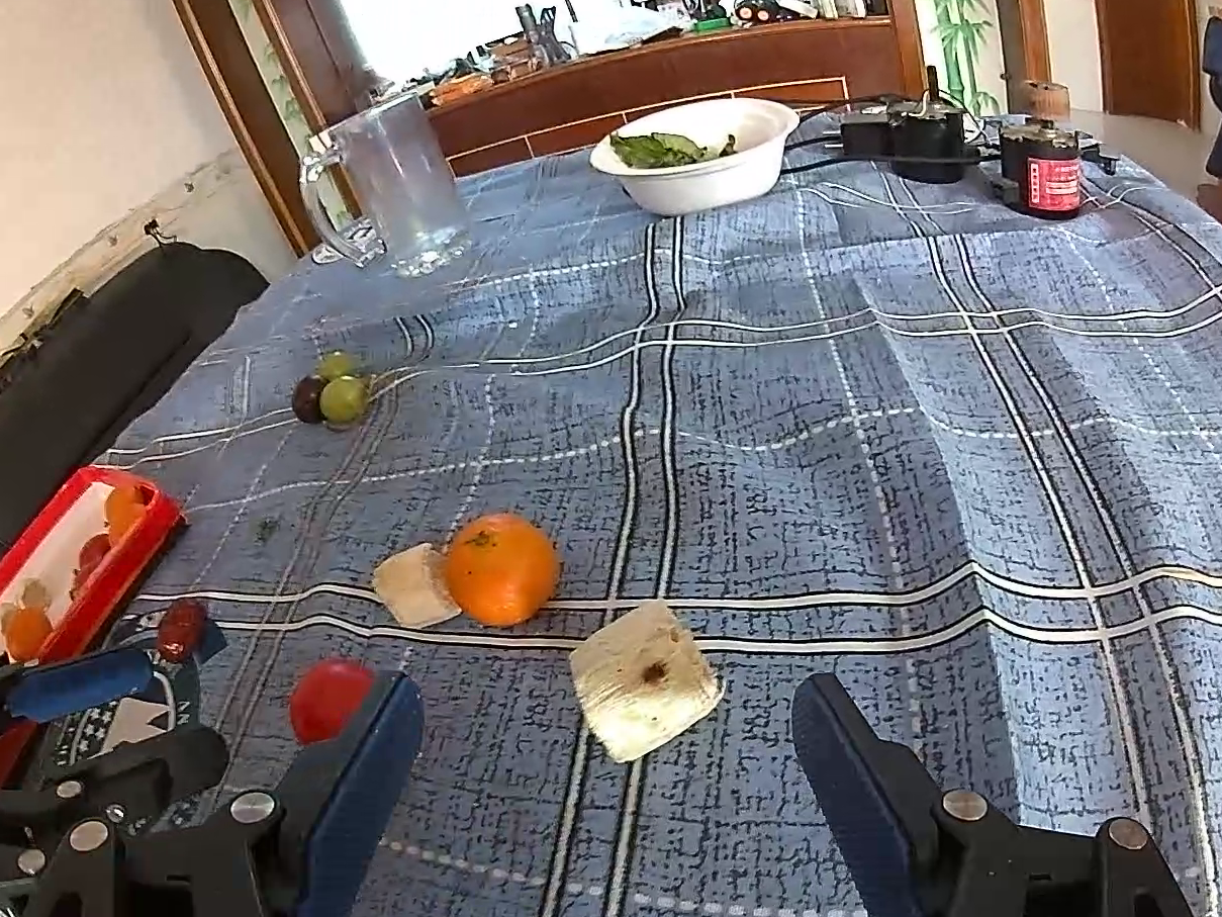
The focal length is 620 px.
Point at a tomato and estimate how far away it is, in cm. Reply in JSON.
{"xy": [333, 690], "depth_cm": 16.6}
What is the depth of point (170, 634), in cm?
22.6
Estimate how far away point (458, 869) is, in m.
0.144
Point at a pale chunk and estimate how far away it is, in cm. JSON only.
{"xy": [641, 676], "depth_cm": 13.6}
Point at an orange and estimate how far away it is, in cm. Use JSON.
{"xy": [500, 567], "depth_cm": 18.4}
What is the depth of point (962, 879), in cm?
5.6
